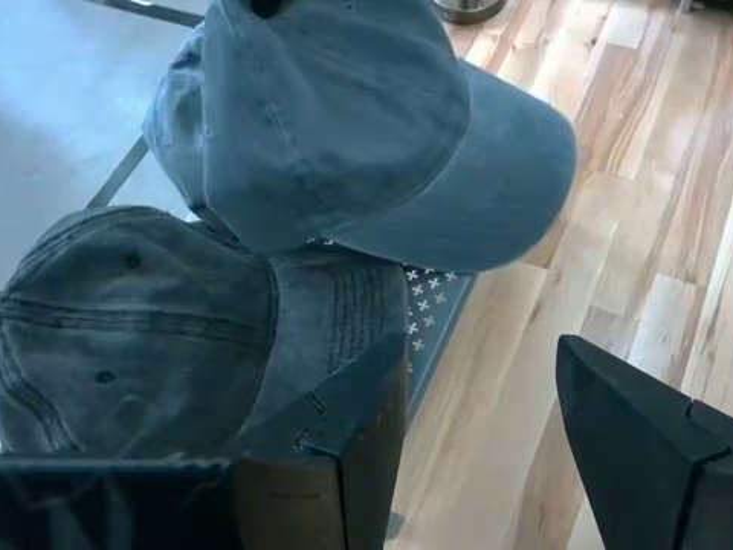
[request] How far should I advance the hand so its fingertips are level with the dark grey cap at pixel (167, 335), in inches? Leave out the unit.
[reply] 4.8
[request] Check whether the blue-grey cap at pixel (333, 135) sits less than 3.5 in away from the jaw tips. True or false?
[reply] false
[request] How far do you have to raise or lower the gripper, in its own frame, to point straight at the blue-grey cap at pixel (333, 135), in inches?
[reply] 1.5 up
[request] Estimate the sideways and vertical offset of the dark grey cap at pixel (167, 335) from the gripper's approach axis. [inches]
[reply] 5.7 to the left / 2.1 down
